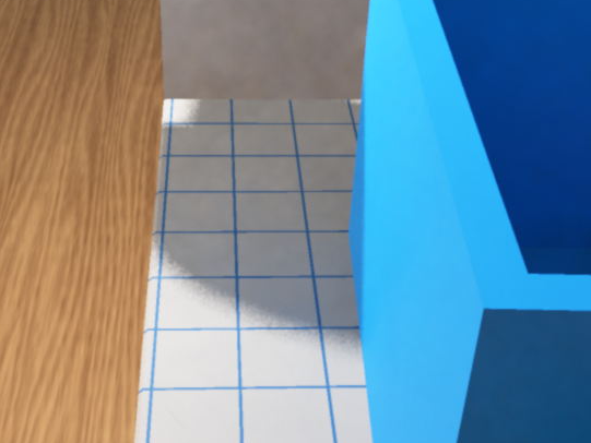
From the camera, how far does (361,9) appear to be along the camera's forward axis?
2.625ft

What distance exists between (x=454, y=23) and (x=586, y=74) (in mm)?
70

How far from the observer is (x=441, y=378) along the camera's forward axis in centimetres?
26.6

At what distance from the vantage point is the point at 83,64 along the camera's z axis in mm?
2383

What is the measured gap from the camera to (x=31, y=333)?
1594 millimetres

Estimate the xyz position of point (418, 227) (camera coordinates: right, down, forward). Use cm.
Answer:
(3.9, 0.2, 30.8)

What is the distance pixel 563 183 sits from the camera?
1.639 ft

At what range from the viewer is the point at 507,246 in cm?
24.0

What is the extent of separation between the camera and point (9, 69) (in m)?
2.35

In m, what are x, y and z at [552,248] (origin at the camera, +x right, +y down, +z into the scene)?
(0.136, 0.014, 0.523)

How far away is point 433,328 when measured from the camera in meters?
0.28

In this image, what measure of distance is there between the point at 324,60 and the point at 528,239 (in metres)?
0.35

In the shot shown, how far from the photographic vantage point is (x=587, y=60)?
1.507ft

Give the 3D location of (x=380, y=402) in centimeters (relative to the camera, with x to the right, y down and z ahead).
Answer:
(3.4, 7.1, 38.8)
